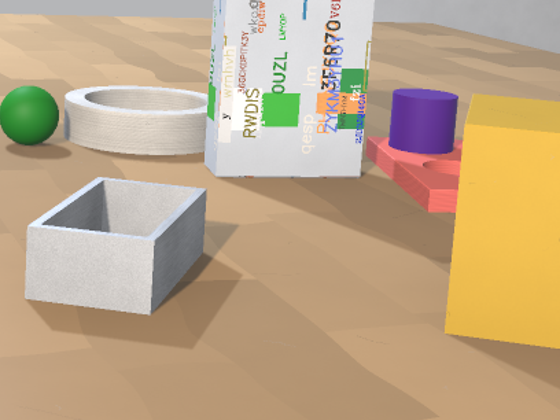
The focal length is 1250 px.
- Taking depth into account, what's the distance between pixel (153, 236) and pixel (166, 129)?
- about 27.1 cm
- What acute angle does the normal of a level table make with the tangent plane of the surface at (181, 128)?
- about 0°
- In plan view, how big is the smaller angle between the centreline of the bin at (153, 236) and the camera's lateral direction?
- about 80°
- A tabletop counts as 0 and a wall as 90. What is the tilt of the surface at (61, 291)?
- about 90°
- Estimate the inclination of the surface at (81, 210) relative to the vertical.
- about 0°
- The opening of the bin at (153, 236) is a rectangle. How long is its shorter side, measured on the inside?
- about 4.1 cm
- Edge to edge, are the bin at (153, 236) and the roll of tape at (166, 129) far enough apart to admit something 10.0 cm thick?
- yes
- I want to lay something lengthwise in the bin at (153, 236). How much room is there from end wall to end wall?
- about 7.8 cm
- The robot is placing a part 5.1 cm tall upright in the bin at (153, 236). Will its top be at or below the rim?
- no
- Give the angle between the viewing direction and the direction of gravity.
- about 75°
